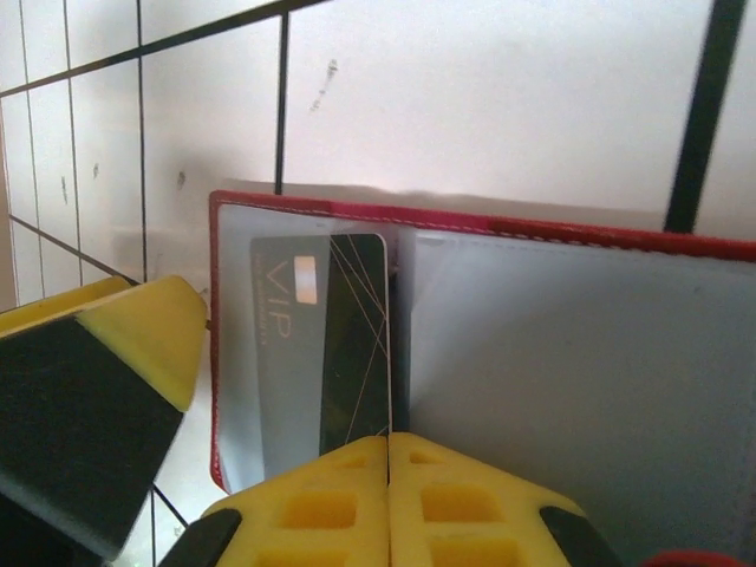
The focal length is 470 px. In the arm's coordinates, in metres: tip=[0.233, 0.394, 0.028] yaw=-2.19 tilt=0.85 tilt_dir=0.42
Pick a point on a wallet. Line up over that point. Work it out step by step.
Wallet: pixel (579, 357)
Going straight down, the gripper lands at: (425, 442)
Error right in the picture: about 0.033 m
Error up in the picture: about 0.023 m
Picture right, in the arm's axes = (cos(yaw), sin(yaw)) = (cos(-2.19), sin(-2.19)) = (-0.580, -0.814)
Picture up, in the arm's axes = (-sin(yaw), cos(yaw)) = (0.814, -0.580)
Move = error right * picture right + error up * picture up = 0.033 * (-0.580, -0.814) + 0.023 * (0.814, -0.580) = (0.000, -0.040) m
New position = tip + move = (0.233, 0.394) + (0.000, -0.040) = (0.233, 0.354) m
Length of the move = sqrt(0.000^2 + (-0.040)^2) = 0.040 m
Lined up before the move (within 0.02 m)? 0.040 >= 0.02, so no
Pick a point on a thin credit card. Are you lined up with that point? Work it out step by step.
Thin credit card: pixel (319, 286)
Going straight down, the gripper lands at: (425, 442)
Error right in the picture: about -0.029 m
Error up in the picture: about 0.034 m
Picture right, in the arm's axes = (cos(yaw), sin(yaw)) = (cos(-2.19), sin(-2.19)) = (-0.580, -0.814)
Picture up, in the arm's axes = (-sin(yaw), cos(yaw)) = (0.814, -0.580)
Move = error right * picture right + error up * picture up = -0.029 * (-0.580, -0.814) + 0.034 * (0.814, -0.580) = (0.044, 0.004) m
New position = tip + move = (0.233, 0.394) + (0.044, 0.004) = (0.277, 0.398) m
Length of the move = sqrt(0.044^2 + 0.004^2) = 0.044 m
Lined up (within 0.02 m)? 0.044 >= 0.02, so no
